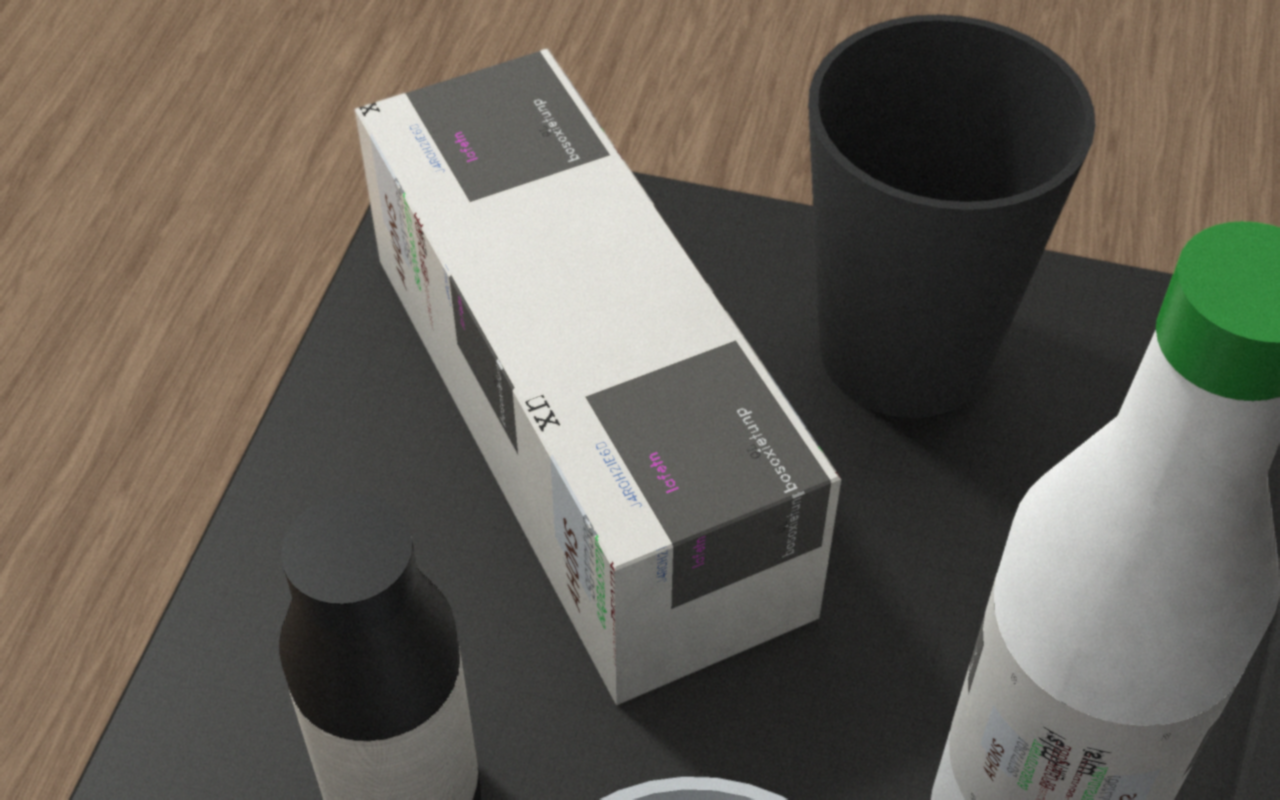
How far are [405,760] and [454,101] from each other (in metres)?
0.23

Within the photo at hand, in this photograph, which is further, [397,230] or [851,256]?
[397,230]

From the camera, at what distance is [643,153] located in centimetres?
163.8

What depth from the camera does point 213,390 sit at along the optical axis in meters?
1.46

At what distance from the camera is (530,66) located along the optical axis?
1.939ft

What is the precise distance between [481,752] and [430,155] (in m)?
0.19

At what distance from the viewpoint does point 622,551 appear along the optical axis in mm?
471

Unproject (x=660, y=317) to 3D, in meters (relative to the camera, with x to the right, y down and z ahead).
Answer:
(0.006, -0.025, 0.522)

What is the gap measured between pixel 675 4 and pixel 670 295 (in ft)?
4.26

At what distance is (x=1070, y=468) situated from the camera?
382 millimetres

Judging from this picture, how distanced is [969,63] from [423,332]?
0.20 m

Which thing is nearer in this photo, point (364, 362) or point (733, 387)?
point (733, 387)

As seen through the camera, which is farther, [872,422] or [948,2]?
[948,2]

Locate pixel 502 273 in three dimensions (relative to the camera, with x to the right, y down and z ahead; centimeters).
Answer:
(-4.2, -3.8, 53.3)

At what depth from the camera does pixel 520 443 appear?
0.52m

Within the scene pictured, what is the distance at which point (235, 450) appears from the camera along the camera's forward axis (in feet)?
4.67

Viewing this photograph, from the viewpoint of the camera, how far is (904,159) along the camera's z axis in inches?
23.09
